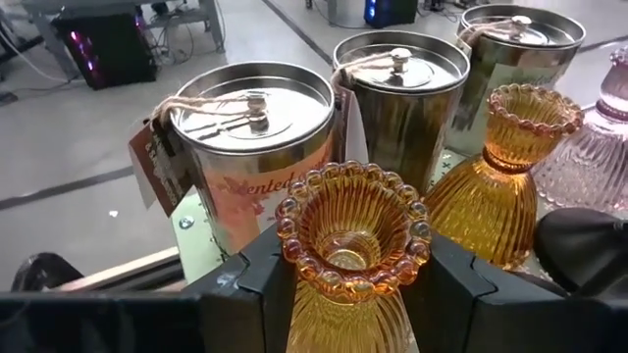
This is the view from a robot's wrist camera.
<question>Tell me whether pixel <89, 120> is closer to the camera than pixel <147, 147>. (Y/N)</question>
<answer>N</answer>
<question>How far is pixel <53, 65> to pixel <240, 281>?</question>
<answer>About 3.699 m</answer>
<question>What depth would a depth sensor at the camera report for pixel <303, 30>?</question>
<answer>About 3.253 m</answer>
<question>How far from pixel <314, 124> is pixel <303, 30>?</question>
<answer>About 3.458 m</answer>
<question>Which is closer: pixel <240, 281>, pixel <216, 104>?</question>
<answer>Pixel <240, 281></answer>
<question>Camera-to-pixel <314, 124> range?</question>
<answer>About 0.141 m</answer>
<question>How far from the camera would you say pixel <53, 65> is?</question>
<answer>About 2.769 m</answer>
